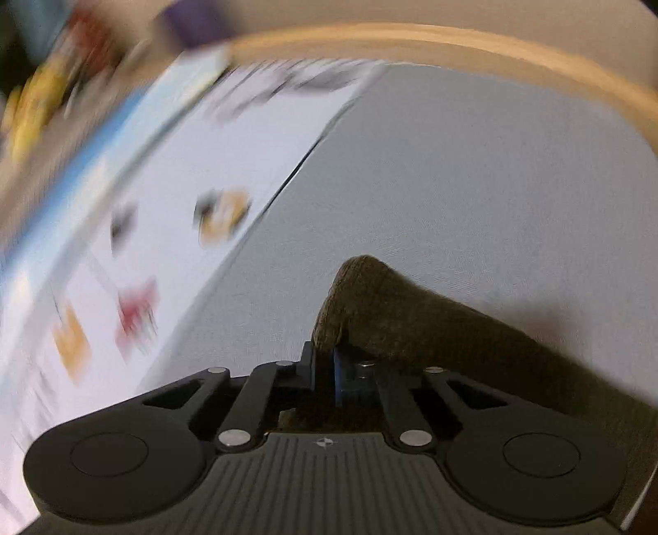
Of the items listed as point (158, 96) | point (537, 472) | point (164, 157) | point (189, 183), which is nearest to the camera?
point (537, 472)

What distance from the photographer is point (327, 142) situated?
11.35 inches

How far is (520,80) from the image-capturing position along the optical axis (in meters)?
0.249

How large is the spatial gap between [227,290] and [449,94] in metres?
0.297

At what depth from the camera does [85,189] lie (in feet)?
1.626

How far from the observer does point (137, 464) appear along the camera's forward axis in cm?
4.2

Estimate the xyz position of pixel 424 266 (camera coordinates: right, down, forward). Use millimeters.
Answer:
(65, -7, 199)

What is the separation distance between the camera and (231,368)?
0.684 ft

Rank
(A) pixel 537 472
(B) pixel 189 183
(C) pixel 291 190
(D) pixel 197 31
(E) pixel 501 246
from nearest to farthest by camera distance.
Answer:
(A) pixel 537 472
(E) pixel 501 246
(C) pixel 291 190
(B) pixel 189 183
(D) pixel 197 31

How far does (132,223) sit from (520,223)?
0.426 metres

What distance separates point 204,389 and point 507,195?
0.758 ft

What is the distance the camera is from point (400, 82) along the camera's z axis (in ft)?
1.001

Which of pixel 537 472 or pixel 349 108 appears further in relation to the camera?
pixel 349 108

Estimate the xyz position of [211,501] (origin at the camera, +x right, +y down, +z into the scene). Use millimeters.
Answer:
(-19, 37, 38)

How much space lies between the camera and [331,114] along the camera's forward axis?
0.312m

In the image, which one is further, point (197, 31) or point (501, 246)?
point (197, 31)

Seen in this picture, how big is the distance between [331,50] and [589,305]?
0.441 m

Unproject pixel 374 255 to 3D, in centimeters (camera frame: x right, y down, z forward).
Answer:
(3.3, -1.5, 21.5)

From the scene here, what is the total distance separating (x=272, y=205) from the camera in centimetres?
26.9

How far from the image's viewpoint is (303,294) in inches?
8.61

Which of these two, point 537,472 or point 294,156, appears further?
point 294,156

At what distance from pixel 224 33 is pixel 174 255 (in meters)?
0.994

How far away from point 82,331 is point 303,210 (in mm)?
303
